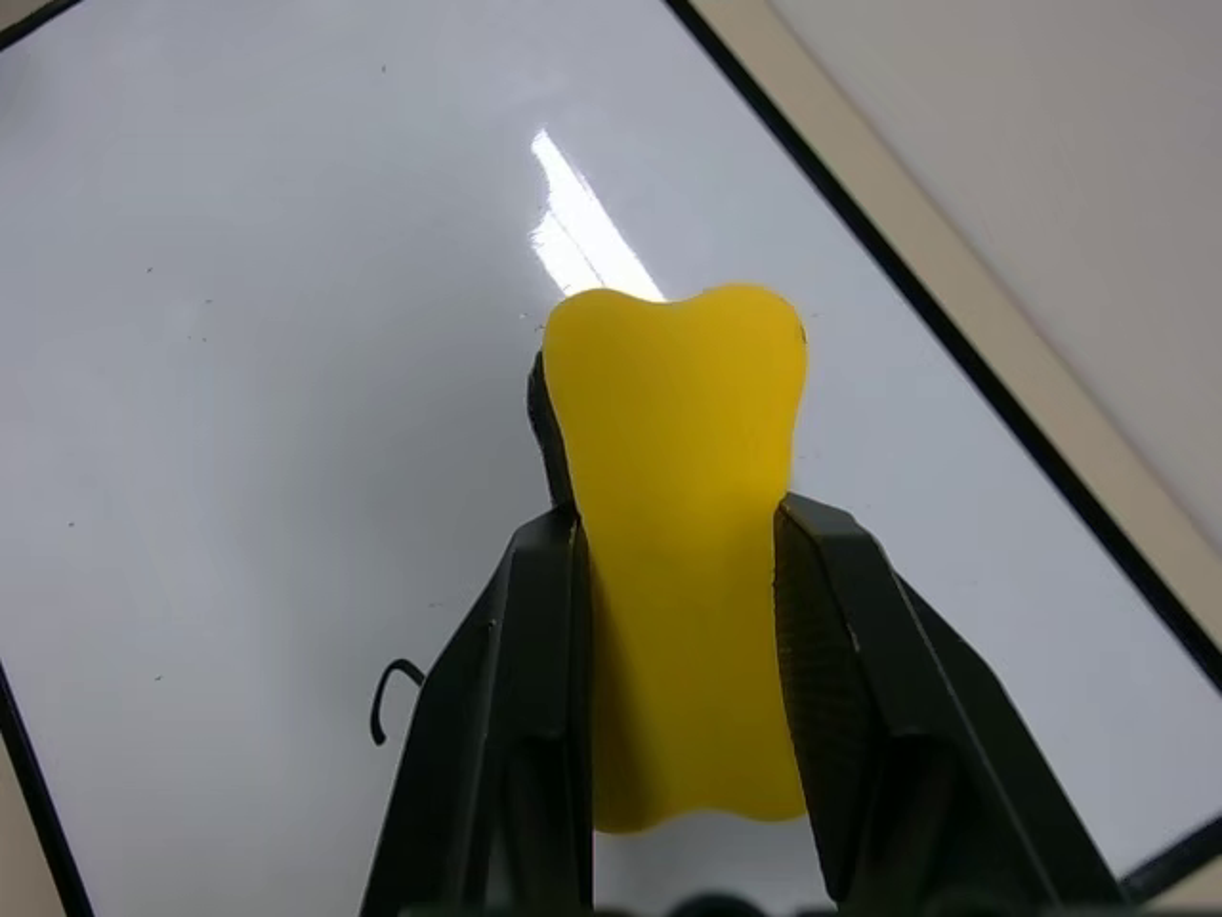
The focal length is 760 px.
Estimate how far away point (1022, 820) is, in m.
0.058
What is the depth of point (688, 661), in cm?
9.0
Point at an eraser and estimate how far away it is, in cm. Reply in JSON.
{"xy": [680, 593], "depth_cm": 9.1}
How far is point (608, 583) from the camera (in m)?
0.090
